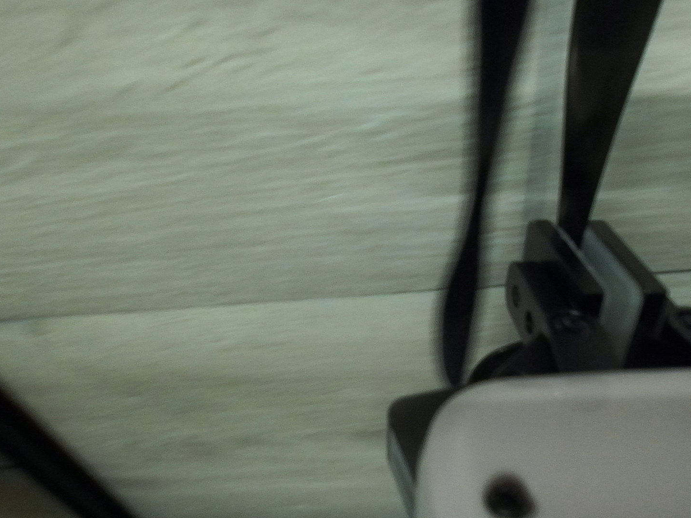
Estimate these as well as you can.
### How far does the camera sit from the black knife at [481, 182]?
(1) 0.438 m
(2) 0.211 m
(2)

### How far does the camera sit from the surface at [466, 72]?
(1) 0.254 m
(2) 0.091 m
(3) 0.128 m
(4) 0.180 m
(4)

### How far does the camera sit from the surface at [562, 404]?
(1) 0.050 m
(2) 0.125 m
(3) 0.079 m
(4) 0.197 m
(3)

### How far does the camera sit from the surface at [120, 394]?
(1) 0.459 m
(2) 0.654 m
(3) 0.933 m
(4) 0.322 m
(4)

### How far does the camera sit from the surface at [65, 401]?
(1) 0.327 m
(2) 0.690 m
(1)

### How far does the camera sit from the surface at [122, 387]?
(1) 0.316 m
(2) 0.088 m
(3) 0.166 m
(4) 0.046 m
(1)

